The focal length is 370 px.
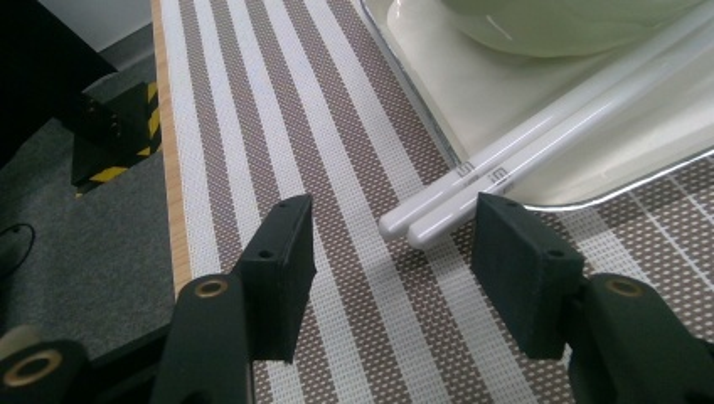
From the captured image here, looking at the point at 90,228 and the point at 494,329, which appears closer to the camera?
the point at 494,329

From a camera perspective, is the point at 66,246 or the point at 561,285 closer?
the point at 561,285

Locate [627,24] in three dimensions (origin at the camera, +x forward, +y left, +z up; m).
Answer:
(0.104, -0.078, 0.051)

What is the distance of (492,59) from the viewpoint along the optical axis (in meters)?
0.151

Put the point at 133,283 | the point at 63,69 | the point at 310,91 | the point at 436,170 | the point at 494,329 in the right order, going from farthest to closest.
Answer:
the point at 63,69
the point at 133,283
the point at 310,91
the point at 436,170
the point at 494,329

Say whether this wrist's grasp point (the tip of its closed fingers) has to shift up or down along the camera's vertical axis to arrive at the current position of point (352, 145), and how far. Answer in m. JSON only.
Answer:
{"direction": "up", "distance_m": 0.032}

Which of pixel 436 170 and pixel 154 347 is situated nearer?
pixel 154 347

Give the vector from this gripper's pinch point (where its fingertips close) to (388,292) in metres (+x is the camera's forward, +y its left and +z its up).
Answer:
(0.015, -0.001, -0.024)

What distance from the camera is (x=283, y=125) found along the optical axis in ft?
0.577

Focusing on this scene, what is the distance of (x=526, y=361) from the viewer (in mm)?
107

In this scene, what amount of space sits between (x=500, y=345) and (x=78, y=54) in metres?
1.323

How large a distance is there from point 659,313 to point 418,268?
0.075 m

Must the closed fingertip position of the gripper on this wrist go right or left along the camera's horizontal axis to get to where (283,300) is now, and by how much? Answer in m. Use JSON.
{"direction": "left", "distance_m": 0.024}

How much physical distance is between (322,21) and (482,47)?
92 mm

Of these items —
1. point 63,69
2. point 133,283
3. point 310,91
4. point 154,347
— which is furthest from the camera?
point 63,69

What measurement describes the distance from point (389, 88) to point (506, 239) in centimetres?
10.5

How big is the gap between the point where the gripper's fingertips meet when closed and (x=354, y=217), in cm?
3.2

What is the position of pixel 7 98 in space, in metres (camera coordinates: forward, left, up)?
(0.961, 0.926, 0.274)

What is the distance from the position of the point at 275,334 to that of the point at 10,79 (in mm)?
1253

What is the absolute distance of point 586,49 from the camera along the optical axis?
0.395 feet

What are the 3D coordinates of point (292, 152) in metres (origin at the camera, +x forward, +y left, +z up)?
(0.168, 0.030, 0.023)

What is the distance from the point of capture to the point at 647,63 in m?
0.124

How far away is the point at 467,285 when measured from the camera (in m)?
0.121

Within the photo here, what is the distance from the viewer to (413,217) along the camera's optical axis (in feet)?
0.340

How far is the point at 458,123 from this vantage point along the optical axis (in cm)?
14.4

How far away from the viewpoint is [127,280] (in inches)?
37.07

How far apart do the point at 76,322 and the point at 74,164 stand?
1.739ft
